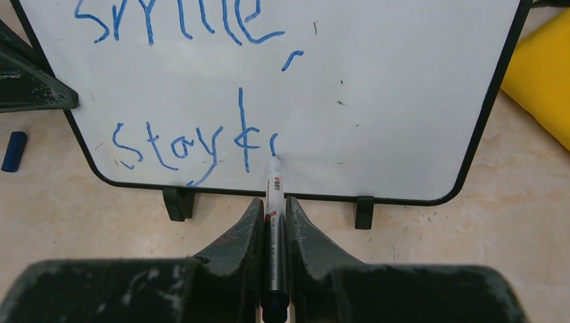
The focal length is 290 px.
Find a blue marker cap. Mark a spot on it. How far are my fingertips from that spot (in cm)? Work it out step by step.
Where the fingertips would meet: pixel (277, 203), depth ~ 14.9 cm
Blue marker cap: pixel (18, 137), depth ~ 29.7 cm
Forward = object depth - fingertip depth = 29.7 - 14.9 = 14.8 cm
Right of the fingertips ~ -27.3 cm
Down from the fingertips ~ -4.7 cm
Distance = sqrt(forward**2 + right**2 + down**2) = sqrt(14.8**2 + (-27.3)**2 + (-4.7)**2) = 31.4 cm
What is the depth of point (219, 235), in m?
0.257
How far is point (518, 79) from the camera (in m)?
0.263
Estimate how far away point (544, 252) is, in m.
0.234
